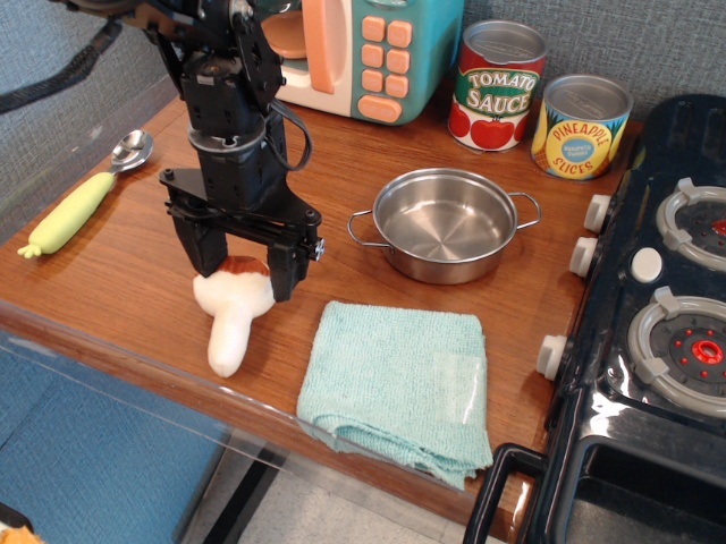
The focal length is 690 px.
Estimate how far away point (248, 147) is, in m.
0.34
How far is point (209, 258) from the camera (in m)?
0.43
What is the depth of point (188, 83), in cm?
32.6
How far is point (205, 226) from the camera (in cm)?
41.3
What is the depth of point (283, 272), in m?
0.39
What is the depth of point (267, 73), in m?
0.34
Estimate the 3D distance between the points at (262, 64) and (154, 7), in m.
0.08
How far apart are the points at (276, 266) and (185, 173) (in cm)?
7.6
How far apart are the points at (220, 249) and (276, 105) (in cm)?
11.1
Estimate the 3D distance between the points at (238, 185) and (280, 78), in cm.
5.9
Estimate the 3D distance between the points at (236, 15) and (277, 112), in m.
0.08
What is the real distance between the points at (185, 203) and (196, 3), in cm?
15.0
